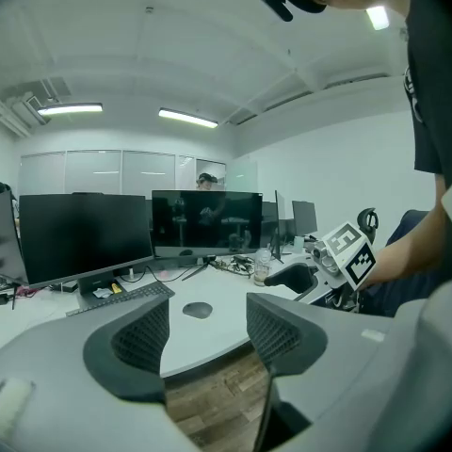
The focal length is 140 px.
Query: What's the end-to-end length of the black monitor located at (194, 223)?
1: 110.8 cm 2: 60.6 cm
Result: 2
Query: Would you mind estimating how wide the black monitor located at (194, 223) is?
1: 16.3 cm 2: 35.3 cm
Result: 2
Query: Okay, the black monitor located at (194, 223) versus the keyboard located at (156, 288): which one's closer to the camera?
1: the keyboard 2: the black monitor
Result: 1
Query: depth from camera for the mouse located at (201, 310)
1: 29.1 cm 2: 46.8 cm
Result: 2
